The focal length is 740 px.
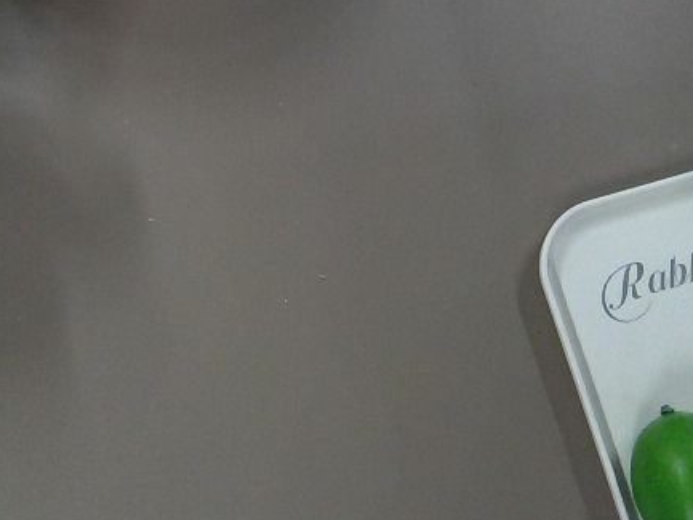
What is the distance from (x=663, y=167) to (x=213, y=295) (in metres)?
0.240

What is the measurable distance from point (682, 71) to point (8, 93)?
0.353 meters

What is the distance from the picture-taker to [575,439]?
1.208ft

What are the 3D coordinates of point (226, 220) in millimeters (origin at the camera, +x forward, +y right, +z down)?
(371, -60, -20)

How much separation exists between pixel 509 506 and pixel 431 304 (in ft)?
0.334

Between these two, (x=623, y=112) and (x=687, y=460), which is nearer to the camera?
(x=687, y=460)

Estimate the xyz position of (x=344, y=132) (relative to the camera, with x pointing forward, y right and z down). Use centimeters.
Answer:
(38.1, -0.1, -6.6)

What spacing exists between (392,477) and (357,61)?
0.210 m

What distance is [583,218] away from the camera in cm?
37.9

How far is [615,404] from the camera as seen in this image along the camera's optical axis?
1.216 ft

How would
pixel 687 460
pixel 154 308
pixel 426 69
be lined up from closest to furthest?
pixel 687 460
pixel 154 308
pixel 426 69

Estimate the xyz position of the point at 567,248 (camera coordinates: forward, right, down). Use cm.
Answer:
(37.8, 11.1, -0.6)

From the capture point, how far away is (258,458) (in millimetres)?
358

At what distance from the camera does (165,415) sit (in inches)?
14.07

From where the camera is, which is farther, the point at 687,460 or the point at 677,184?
the point at 677,184

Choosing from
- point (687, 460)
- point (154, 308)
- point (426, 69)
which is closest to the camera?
point (687, 460)

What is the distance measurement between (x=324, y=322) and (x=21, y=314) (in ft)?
0.481

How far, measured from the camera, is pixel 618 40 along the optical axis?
0.397 metres

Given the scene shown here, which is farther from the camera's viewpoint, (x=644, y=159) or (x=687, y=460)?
(x=644, y=159)

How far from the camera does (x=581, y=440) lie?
1.209ft

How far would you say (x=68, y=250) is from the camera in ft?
1.195

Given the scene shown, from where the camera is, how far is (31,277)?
36.1 cm

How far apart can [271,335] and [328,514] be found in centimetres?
8.8
